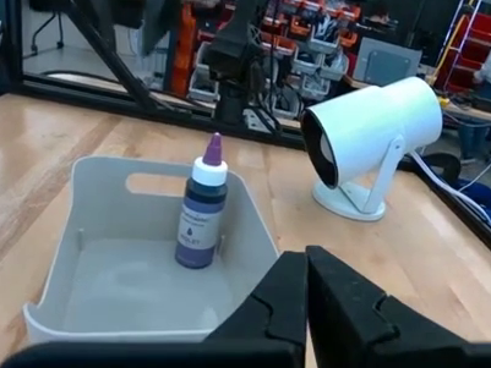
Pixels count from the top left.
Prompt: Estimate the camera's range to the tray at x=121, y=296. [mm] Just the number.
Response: 302

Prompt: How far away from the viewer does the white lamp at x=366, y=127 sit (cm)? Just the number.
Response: 45.8

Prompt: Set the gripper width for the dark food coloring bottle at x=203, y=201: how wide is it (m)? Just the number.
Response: 0.032

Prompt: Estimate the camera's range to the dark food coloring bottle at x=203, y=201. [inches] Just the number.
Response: 12.5

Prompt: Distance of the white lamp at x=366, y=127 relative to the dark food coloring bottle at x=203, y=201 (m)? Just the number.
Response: 0.232

